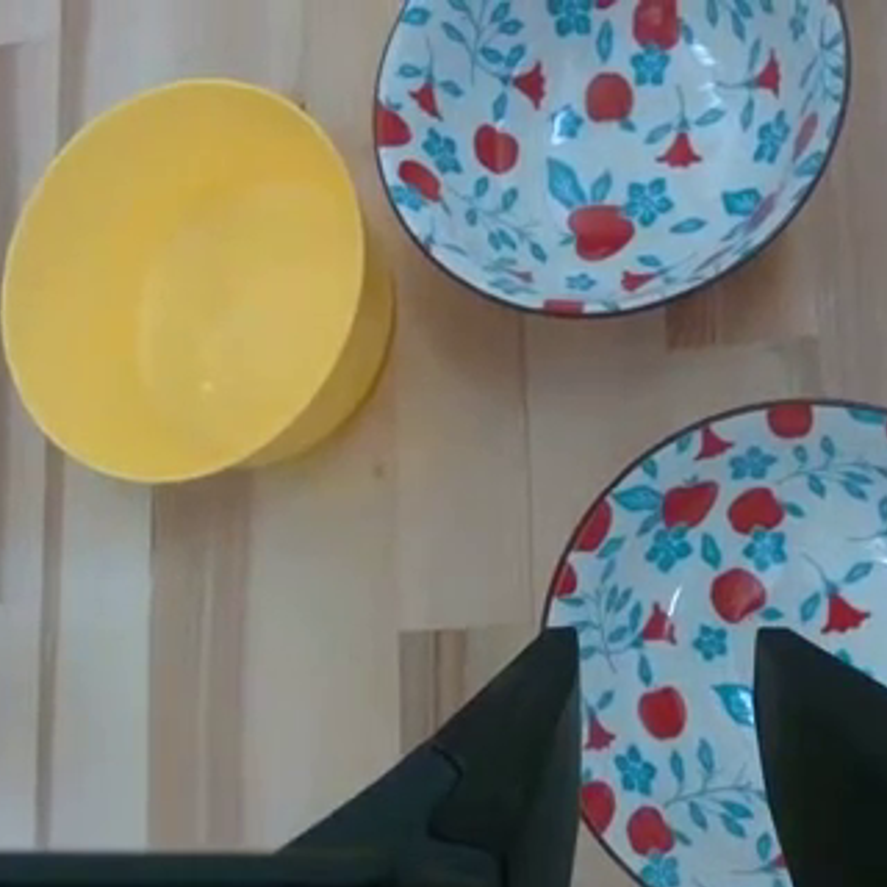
Is the yellow bowl near (198, 286) further left than the gripper is? Answer: Yes.
I need the offset from my fingertips to the top floral bowl near (605, 128) along my own left/right, up/down and forward/back axes. Measure in centimeters. Answer: left: 0.3, up: 6.7, forward: 19.6
Would the yellow bowl near (198, 286) remain out ahead of the end effector after it moves 43 centimetres forward? Answer: No.
